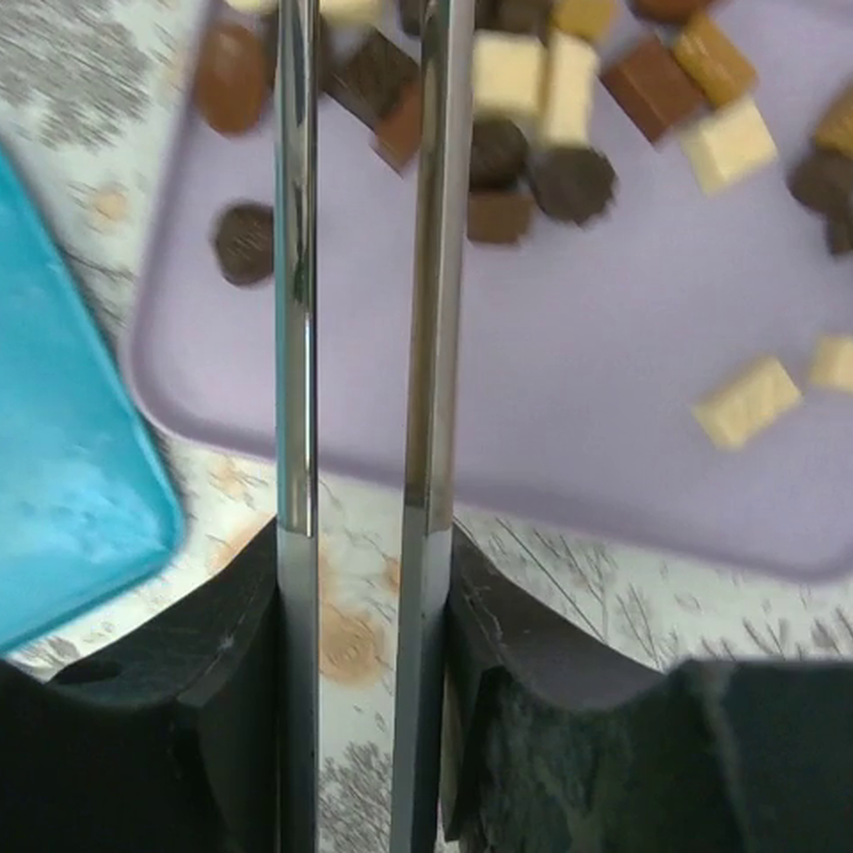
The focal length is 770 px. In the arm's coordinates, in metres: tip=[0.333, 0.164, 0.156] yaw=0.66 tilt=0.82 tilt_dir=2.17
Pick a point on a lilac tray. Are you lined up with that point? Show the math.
Lilac tray: pixel (603, 461)
Where the gripper would land if it went straight down: (344, 460)
Gap right in the image ≈ 0.101 m
Gap up in the image ≈ -0.001 m
Image right, in the arm's axes = (cos(yaw), sin(yaw)) = (cos(0.66), sin(0.66)) = (0.790, 0.613)
Image up, in the arm's axes = (-sin(yaw), cos(yaw)) = (-0.613, 0.790)
Move = gap right × image right + gap up × image up = 0.101 × (0.790, 0.613) + (-0.001) × (-0.613, 0.790) = (0.080, 0.061) m
Target = tip + move = (0.333, 0.164) + (0.080, 0.061) = (0.413, 0.225) m
Length of the move = √(0.080² + 0.061²) = 0.101 m
Lined up (within 0.02 m)? 0.101 ≥ 0.02, so no
